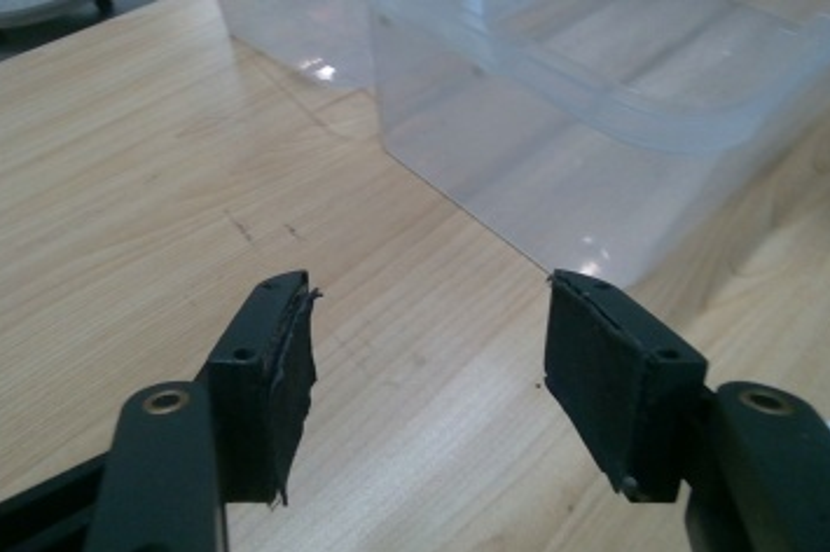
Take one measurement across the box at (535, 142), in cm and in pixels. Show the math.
True size ≈ 23.4 cm
Edge pixels: (384, 142), (789, 142)
Size in pixels = 789 - 384 = 405 px
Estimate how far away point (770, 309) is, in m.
0.23
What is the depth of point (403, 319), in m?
0.23
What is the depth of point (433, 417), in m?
0.21
